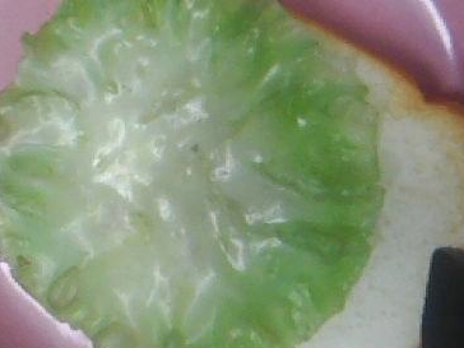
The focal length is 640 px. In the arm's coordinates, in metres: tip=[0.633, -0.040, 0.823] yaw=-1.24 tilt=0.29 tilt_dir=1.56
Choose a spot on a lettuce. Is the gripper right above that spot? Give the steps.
Lettuce: at (182, 170)
Spot straight below the gripper: (231, 208)
Gap right in the picture ≈ -0.014 m
Gap up in the picture ≈ 0.009 m
Picture right, in the arm's axes = (cos(yaw), sin(yaw)) = (cos(-1.24), sin(-1.24)) = (0.325, -0.946)
Picture up, in the arm's axes = (-sin(yaw), cos(yaw)) = (0.946, 0.325)
Move = gap right · picture right + gap up · picture up = -0.014 · (0.325, -0.946) + 0.009 · (0.946, 0.325) = (0.004, 0.016) m
Goal = tip + move = (0.633, -0.040) + (0.004, 0.016) = (0.637, -0.024) m
Length of the move = √(0.004² + 0.016²) = 0.016 m
Lined up (within 0.02 m)? 0.016 < 0.02, so yes
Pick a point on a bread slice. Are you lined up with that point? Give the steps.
Bread slice: at (434, 149)
Spot straight below the gripper: (231, 208)
Gap right in the picture ≈ 0.049 m
Gap up in the picture ≈ 0.019 m
Picture right, in the arm's axes = (cos(yaw), sin(yaw)) = (cos(-1.24), sin(-1.24)) = (0.325, -0.946)
Picture up, in the arm's axes = (-sin(yaw), cos(yaw)) = (0.946, 0.325)
Move = gap right · picture right + gap up · picture up = 0.049 · (0.325, -0.946) + 0.019 · (0.946, 0.325) = (0.034, -0.040) m
Goal = tip + move = (0.633, -0.040) + (0.034, -0.040) = (0.667, -0.080) m
Length of the move = √(0.034² + (-0.040)²) = 0.052 m
Lined up (within 0.02 m)? 0.052 ≥ 0.02, so no
